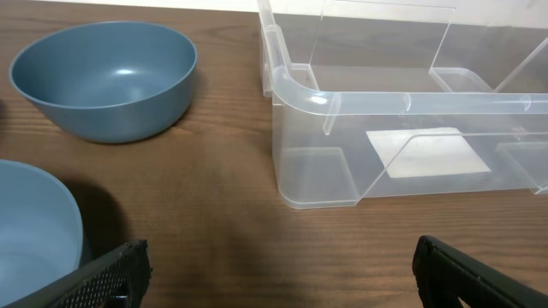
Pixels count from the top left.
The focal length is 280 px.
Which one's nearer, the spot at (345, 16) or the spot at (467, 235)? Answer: The spot at (467, 235).
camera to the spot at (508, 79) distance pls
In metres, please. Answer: 0.368 meters.
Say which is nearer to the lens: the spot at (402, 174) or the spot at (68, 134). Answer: The spot at (402, 174).
